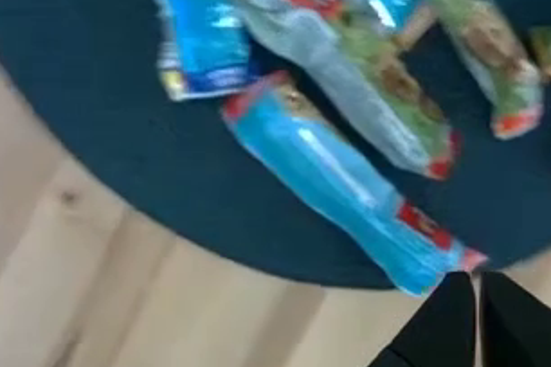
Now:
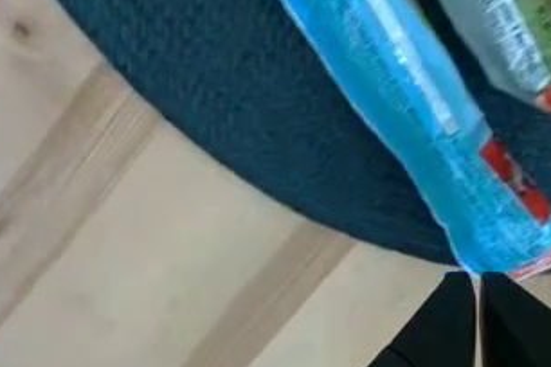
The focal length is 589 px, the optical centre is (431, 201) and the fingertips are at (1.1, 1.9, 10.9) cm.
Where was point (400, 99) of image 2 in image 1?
[335, 194]
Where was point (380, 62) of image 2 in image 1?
[317, 172]
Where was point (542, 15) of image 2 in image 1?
[417, 117]
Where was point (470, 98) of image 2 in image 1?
[383, 178]
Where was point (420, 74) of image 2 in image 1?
[345, 175]
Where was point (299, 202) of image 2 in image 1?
[283, 270]
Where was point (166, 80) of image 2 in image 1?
[174, 209]
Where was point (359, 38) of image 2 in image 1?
[301, 160]
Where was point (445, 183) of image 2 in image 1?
[376, 238]
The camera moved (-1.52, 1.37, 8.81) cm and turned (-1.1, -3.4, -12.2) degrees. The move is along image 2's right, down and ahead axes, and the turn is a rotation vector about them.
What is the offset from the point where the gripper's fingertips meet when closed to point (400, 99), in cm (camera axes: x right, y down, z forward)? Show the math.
Same point in image 1: (335, 194)
Lens distortion: small
Without the rotation = (335, 194) rotated by (1.1, 3.4, 12.2) degrees = (375, 167)
Shift in y = 167 - 99 = 68 px
Pixels from centre = 167 - 201 = -34 px
Depth = (focal length × move down - pixels from centre × move ahead) / shift = (589 × 1.37 - (-34) × 8.81) / 68 = (806.93 - (-299.54)) / 68 = 1106.47 / 68 = 16.3 cm
Right of the camera = (x - centre x) × depth / focal length = (400 - 431) × 16.3 / 589 = -0.9 cm
Down from the camera = (y - centre y) × depth / focal length = (99 - 201) × 16.3 / 589 = -2.8 cm
Offset = (right, down, depth) - fingertips = (-0.9, -2.8, 16.3) - (1.1, 1.9, 10.9) = (-2.0, -4.7, 5.4) cm
Is that point where the fingertips would close? no
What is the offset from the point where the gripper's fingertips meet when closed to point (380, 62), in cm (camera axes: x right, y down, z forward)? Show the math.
Same point in image 1: (317, 172)
Lens distortion: small
Without the rotation = (317, 172) rotated by (1.1, 3.4, 12.2) degrees = (362, 141)
Shift in y = 141 - 62 = 79 px
Pixels from centre = 141 - 201 = -60 px
Depth = (focal length × move down - pixels from centre × move ahead) / shift = (589 × 1.37 - (-60) × 8.81) / 79 = (806.93 - (-528.6)) / 79 = 1335.53 / 79 = 16.9 cm
Right of the camera = (x - centre x) × depth / focal length = (380 - 431) × 16.9 / 589 = -1.5 cm
Down from the camera = (y - centre y) × depth / focal length = (62 - 201) × 16.9 / 589 = -4.0 cm
Offset = (right, down, depth) - fingertips = (-1.5, -4.0, 16.9) - (1.1, 1.9, 10.9) = (-2.6, -5.9, 6.0) cm
Is that point where the fingertips would close? no
